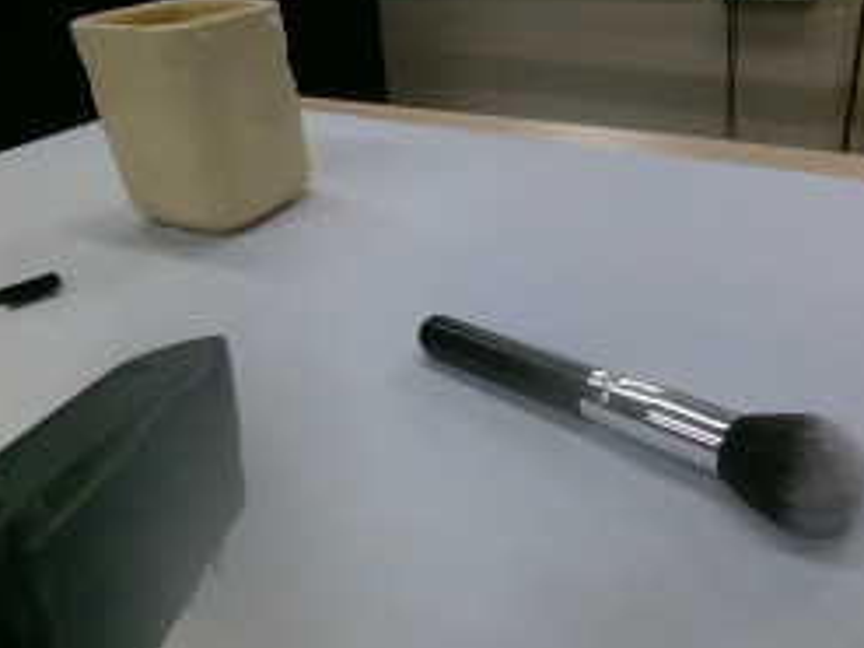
I'm wondering whether the cream square cup near (180, 57) is less wide than 20 cm.
Answer:
Yes.
which one is more distant the shiny metal ferrule near (669, 422) or the cream square cup near (180, 57)
Answer:
The cream square cup.
Report the longest visible dimension of the shiny metal ferrule near (669, 422).
Answer:
4.5 cm.
To grasp the shiny metal ferrule near (669, 422), what opening width is needed?
Answer:
1.7 cm.
